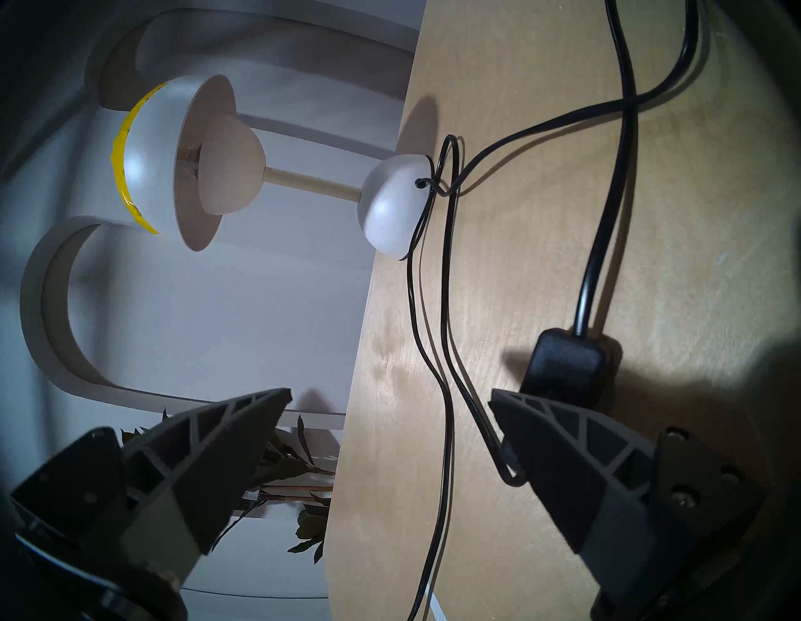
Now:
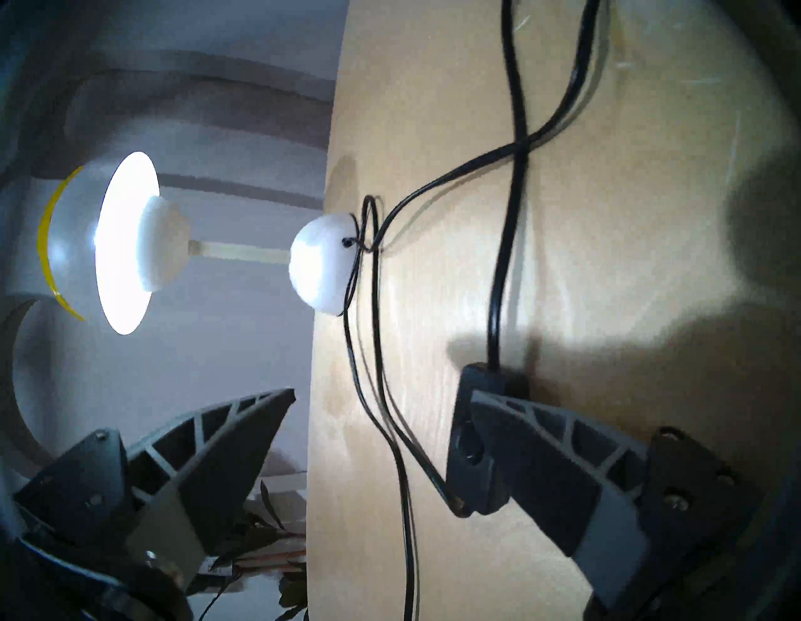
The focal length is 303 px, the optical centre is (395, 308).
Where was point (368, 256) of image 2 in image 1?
[444, 199]
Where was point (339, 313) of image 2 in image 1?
[403, 256]
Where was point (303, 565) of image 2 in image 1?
[326, 501]
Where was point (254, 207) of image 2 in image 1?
[323, 153]
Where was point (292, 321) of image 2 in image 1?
[347, 271]
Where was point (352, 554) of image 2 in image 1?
[380, 495]
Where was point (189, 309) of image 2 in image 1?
[253, 247]
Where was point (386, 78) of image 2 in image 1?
[482, 21]
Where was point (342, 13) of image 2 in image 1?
out of view
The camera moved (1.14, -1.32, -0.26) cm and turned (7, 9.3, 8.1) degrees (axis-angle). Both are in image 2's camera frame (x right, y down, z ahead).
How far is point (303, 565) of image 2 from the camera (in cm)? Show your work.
Same point in image 1: (326, 501)
Lens distortion: too large to triangulate
Estimated depth ≈ 107.9 cm
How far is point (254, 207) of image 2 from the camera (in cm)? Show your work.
Same point in image 1: (323, 153)
Lens distortion: small
With the camera's turn undone = (323, 153) rotated by (-7, -9.3, -8.1) degrees = (255, 205)
Disparity in y = 205 - 207 = -2 px, too small to triangulate
Estimated depth ≈ 133.3 cm
